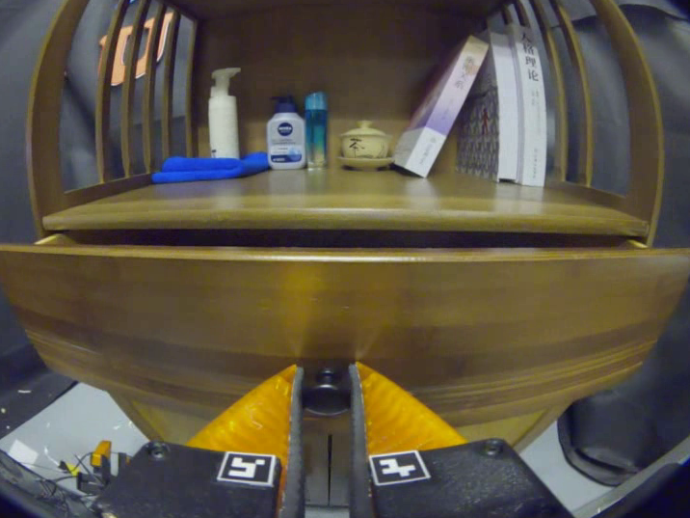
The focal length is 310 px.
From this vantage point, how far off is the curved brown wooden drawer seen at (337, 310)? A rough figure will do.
About 13 centimeters.
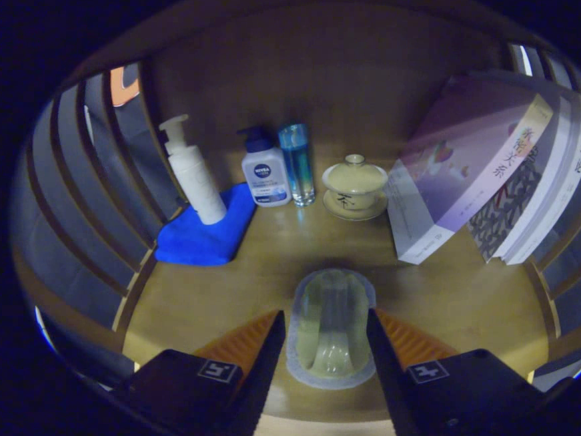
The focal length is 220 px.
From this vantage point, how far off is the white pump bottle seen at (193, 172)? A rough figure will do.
About 25 centimeters.
